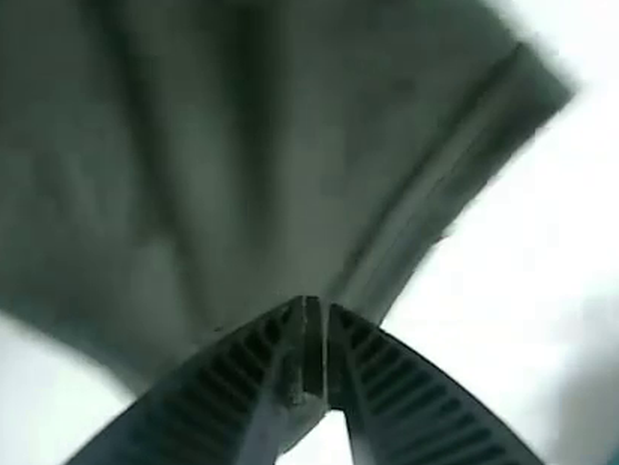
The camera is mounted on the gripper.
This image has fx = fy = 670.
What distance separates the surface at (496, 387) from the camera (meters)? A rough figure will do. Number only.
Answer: 0.22
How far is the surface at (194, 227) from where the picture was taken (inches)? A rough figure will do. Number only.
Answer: 8
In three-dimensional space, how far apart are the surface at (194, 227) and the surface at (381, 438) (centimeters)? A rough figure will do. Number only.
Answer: 12
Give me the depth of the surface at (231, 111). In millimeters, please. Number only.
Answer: 192
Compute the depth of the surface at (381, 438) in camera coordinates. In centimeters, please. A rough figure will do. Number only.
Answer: 9
